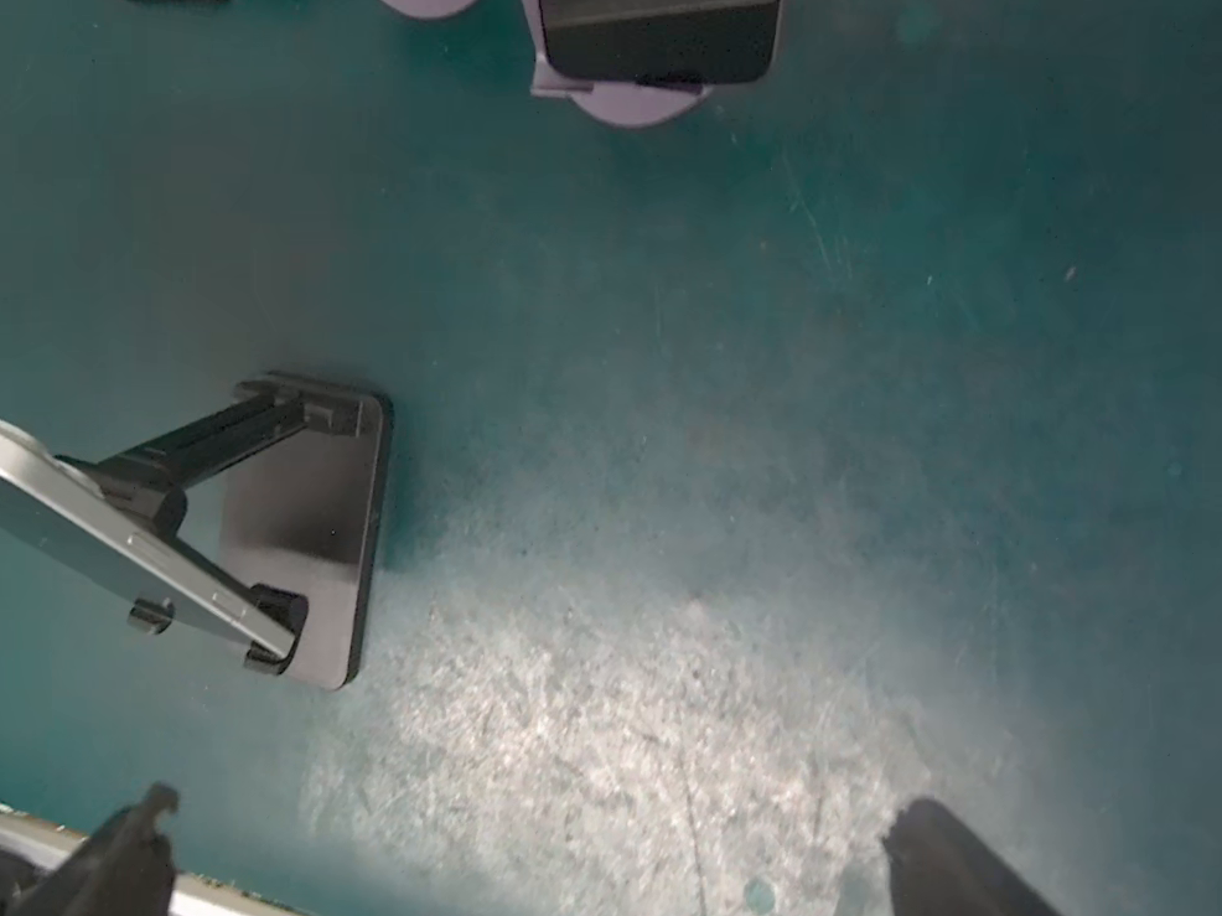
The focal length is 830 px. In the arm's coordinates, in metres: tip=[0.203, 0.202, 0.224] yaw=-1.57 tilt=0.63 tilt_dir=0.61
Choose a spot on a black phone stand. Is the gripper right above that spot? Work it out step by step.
Black phone stand: at (304, 521)
Spot straight below the gripper: (755, 551)
Offset right in the picture ≈ -0.180 m
Offset up in the picture ≈ 0.003 m
Picture right, in the arm's axes = (cos(yaw), sin(yaw)) = (cos(-1.57), sin(-1.57)) = (0.001, -1.000)
Picture up, in the arm's axes = (-sin(yaw), cos(yaw)) = (1.000, 0.001)
Move = offset right × picture right + offset up × picture up = -0.180 × (0.001, -1.000) + 0.003 × (1.000, 0.001) = (0.003, 0.180) m
New position = tip + move = (0.203, 0.202) + (0.003, 0.180) = (0.206, 0.382) m
Distance to move = √(0.003² + 0.180²) = 0.180 m
Lined up (within 0.02 m)? 0.180 ≥ 0.02, so no
